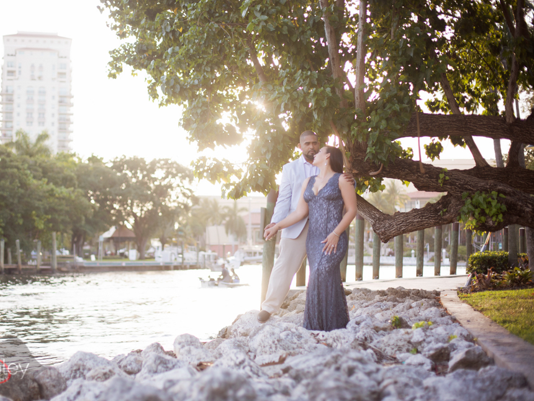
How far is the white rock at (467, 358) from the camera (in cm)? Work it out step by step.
Endpoints: (448, 371), (490, 358)
Real span: about 33.6 cm
Span in pixels = sqrt((490 - 448)^2 + (371 - 358)^2) = 44 px
Focal length: about 510 px
Depth = focal length * real span / span in pixels = 510 * 33.6 / 44 = 389.5 cm
